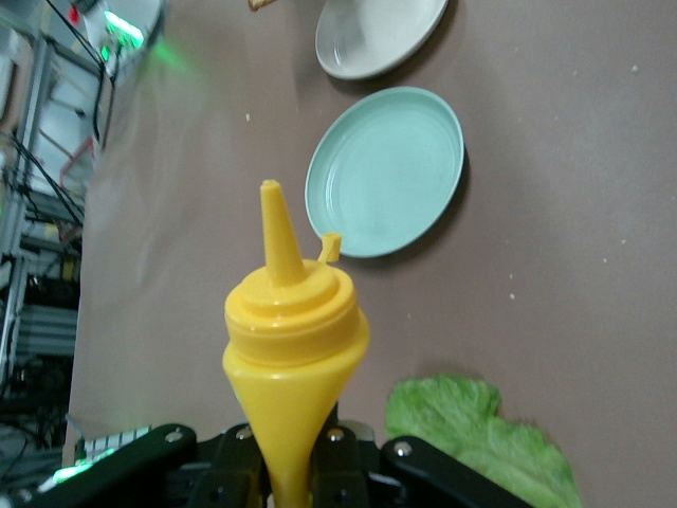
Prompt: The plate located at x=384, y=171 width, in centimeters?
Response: Roughly 19.6 centimeters.

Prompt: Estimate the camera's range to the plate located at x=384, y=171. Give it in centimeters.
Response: Roughly 47.1 centimeters.

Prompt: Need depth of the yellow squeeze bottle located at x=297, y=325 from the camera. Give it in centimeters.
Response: The depth is 10.9 centimeters.

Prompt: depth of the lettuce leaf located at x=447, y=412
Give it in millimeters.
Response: Depth: 351 millimeters.

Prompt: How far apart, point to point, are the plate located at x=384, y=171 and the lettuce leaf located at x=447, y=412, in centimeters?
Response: It's about 26.4 centimeters.

